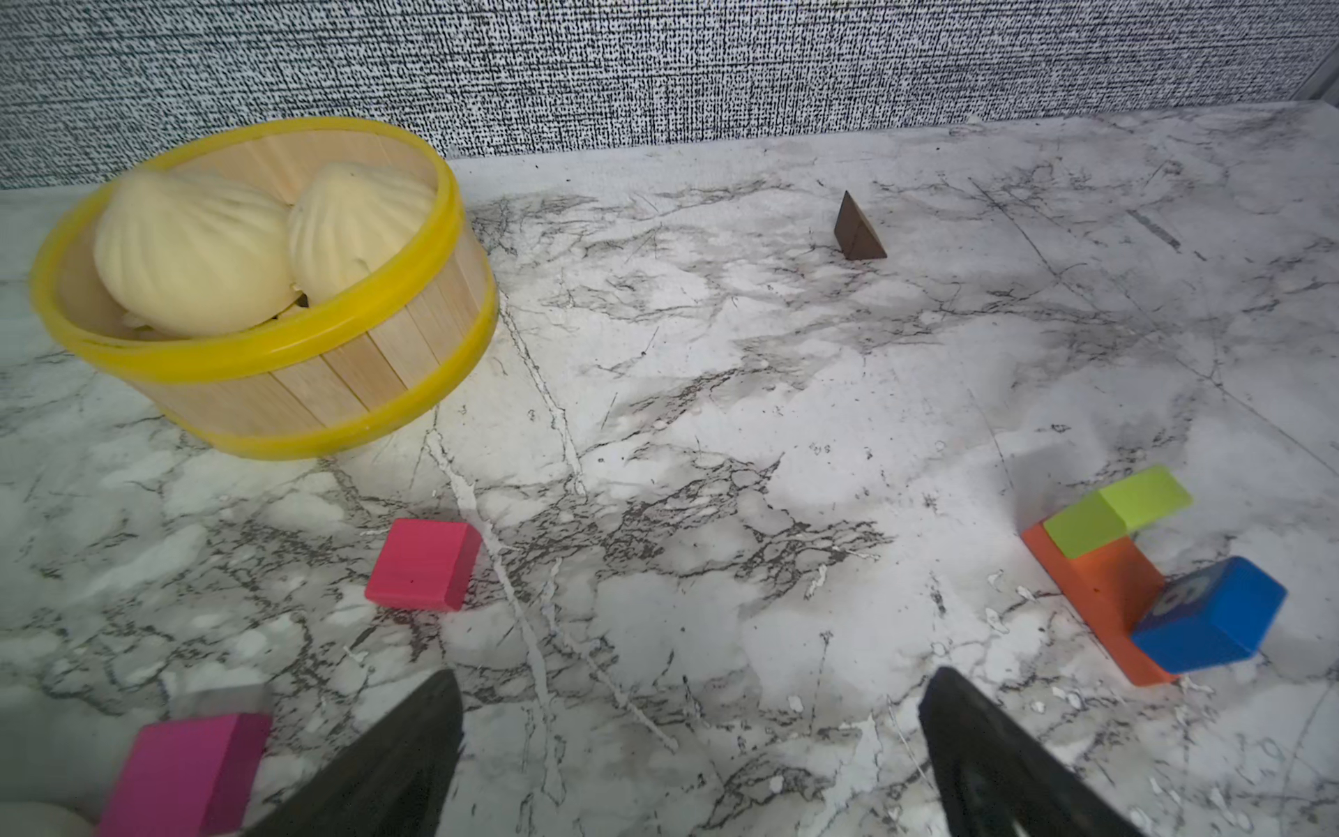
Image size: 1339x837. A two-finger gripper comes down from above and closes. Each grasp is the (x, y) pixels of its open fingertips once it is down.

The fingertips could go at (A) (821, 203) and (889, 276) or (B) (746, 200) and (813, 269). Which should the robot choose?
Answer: A

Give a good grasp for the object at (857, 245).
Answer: [[819, 211], [875, 271]]

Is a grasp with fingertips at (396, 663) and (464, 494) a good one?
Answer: Yes

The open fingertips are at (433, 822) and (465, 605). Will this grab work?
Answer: No

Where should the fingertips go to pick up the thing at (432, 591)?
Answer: [[367, 566], [496, 574]]

